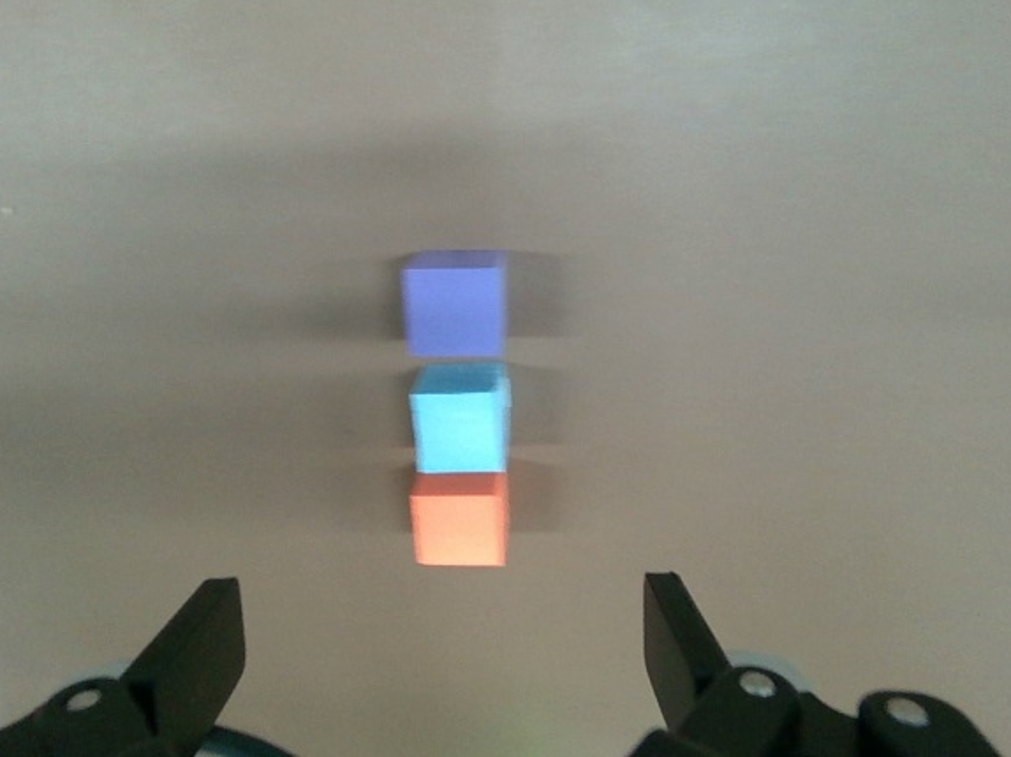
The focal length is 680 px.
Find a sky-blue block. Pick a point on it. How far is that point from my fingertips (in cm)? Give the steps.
Where the fingertips would meet: at (443, 585), depth ~ 16.4 cm
Sky-blue block: at (458, 400), depth ~ 47.2 cm
Ahead = object depth - fingertip depth = 47.2 - 16.4 = 30.8 cm
Right of the fingertips ~ -1.0 cm
Down from the fingertips ~ -1.6 cm
Total distance = sqrt(ahead**2 + right**2 + down**2) = sqrt(30.8**2 + (-1.0)**2 + (-1.6)**2) = 30.9 cm
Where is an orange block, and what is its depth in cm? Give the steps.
Pixel: (458, 511)
Edge pixels: (413, 520), (508, 520)
Apparent size = 508 - 413 = 95 px
Actual size ~ 7.0 cm
Distance = focal length * actual size / apparent size = 680 * 7.0 / 95 = 50.1 cm
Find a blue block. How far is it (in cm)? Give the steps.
Pixel: (455, 289)
Edge pixels: (454, 250), (454, 356)
Apparent size = 356 - 250 = 106 px
Actual size ~ 7.3 cm
Distance = focal length * actual size / apparent size = 680 * 7.3 / 106 = 46.8 cm
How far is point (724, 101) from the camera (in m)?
0.440
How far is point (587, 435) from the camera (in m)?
0.532
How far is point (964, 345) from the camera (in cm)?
48.1
